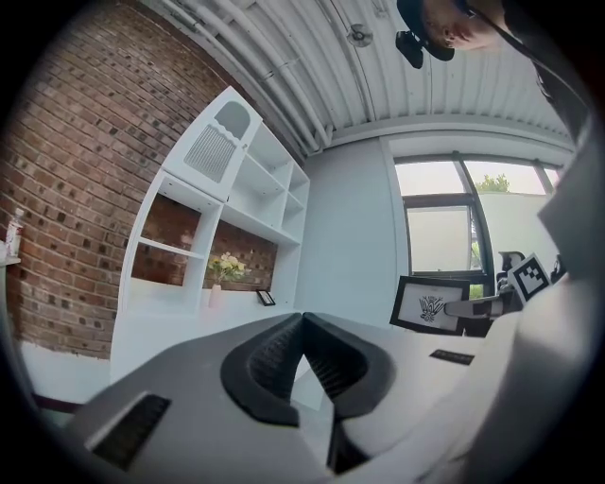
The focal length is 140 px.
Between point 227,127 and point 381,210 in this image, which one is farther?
point 381,210

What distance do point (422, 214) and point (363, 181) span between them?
2.507 ft

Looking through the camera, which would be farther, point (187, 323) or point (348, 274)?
point (348, 274)

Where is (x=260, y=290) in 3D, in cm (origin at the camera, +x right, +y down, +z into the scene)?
(-31.5, 39.0, 103.0)

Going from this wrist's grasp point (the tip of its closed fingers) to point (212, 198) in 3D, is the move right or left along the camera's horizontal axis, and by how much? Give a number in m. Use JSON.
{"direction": "left", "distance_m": 0.382}

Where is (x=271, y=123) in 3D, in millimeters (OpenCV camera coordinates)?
(-319, -1251, 1256)

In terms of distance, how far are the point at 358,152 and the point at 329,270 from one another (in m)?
1.404

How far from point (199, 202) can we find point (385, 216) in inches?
52.28

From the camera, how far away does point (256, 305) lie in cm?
88.8

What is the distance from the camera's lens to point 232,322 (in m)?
0.503

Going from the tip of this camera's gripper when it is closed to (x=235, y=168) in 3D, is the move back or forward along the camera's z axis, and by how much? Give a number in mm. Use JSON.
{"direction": "forward", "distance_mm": 492}

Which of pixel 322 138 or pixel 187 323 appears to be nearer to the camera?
pixel 187 323

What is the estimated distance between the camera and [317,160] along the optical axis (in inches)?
69.03

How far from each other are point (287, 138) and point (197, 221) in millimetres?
1416

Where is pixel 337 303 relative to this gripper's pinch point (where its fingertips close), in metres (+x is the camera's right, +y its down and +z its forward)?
(0.295, 0.482, 0.997)

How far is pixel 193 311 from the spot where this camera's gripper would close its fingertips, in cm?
59.5

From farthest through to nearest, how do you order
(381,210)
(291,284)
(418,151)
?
1. (418,151)
2. (381,210)
3. (291,284)

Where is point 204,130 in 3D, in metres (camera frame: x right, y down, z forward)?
(-0.416, -0.469, 0.450)

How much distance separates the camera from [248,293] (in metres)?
0.931

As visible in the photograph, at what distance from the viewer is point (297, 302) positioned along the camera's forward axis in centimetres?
129.2

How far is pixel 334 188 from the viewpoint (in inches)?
58.21

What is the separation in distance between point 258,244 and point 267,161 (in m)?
0.693

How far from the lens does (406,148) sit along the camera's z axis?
52.15 inches

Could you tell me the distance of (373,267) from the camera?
1.063 meters

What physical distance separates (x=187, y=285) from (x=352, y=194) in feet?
4.846

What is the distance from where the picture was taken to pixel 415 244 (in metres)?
1.245

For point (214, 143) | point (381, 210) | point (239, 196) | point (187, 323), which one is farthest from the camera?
point (381, 210)
